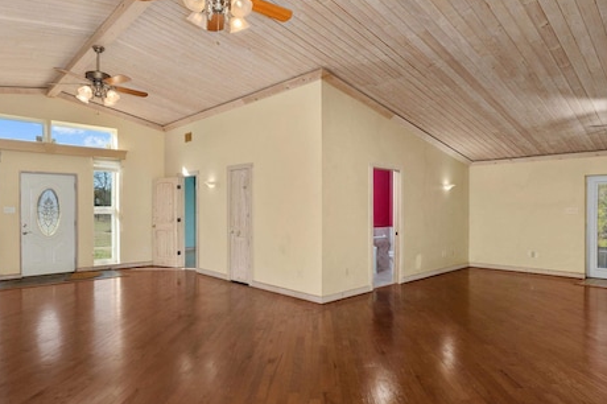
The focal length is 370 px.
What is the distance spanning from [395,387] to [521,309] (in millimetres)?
3058

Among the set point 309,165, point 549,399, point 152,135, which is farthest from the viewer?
point 152,135

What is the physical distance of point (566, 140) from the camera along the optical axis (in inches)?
258

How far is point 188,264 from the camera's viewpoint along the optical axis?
8.55 metres

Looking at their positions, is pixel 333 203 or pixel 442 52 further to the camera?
pixel 333 203

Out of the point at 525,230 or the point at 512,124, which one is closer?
the point at 512,124

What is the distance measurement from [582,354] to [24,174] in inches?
347

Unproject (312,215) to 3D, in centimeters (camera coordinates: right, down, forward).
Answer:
(12, 20, 517)

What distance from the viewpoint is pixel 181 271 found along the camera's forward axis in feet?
25.4

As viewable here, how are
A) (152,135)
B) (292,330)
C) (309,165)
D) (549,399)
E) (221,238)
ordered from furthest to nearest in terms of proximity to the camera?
(152,135) → (221,238) → (309,165) → (292,330) → (549,399)

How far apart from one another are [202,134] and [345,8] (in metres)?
4.56

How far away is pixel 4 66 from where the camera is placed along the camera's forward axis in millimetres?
5786

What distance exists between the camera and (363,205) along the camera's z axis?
5.73 m

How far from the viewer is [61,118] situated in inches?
290

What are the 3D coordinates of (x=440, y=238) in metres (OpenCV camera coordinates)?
(2.77, 0.74, 7.48)

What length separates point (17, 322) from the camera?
419 centimetres

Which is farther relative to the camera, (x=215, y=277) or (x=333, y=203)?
(x=215, y=277)

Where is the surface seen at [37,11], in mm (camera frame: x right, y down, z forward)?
(-2962, -2118, 4187)

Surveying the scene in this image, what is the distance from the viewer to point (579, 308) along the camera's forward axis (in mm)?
4855

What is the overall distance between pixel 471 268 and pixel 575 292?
2460mm

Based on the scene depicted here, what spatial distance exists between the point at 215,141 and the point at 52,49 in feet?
9.07

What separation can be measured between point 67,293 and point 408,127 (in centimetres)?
615

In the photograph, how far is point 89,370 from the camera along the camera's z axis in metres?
2.98
